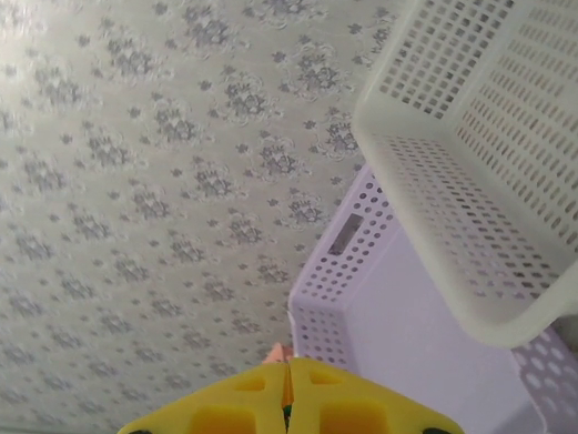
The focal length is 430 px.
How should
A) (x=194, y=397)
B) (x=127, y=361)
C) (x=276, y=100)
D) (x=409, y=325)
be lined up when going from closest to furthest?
(x=194, y=397), (x=409, y=325), (x=276, y=100), (x=127, y=361)

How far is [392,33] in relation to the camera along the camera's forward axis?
464 mm

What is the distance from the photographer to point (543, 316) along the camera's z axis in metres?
0.214

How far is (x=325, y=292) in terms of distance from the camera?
0.590m

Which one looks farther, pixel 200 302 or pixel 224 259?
pixel 200 302

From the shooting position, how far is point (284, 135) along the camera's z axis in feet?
1.719

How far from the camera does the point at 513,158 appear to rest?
39.2cm

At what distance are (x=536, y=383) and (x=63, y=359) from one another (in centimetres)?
69.7

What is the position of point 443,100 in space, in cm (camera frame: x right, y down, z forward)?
(17.1, -12.9, 48.2)

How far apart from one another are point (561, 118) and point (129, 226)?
1.626ft

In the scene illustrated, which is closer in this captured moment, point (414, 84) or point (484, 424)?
point (484, 424)

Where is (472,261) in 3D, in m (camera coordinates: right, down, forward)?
(0.127, 0.031, 0.301)

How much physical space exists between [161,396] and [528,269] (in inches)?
27.06

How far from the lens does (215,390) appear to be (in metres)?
0.077

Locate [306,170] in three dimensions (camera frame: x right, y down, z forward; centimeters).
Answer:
(2.2, -5.9, 55.4)

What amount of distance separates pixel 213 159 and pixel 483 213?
0.313 meters

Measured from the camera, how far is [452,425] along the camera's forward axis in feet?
0.215

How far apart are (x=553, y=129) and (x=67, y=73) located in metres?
0.473

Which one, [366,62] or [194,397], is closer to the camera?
[194,397]

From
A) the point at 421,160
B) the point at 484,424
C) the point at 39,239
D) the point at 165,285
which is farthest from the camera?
the point at 165,285

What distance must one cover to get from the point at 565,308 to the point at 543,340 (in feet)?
0.322

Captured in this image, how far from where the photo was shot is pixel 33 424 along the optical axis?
78.7 cm

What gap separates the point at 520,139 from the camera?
39.0cm
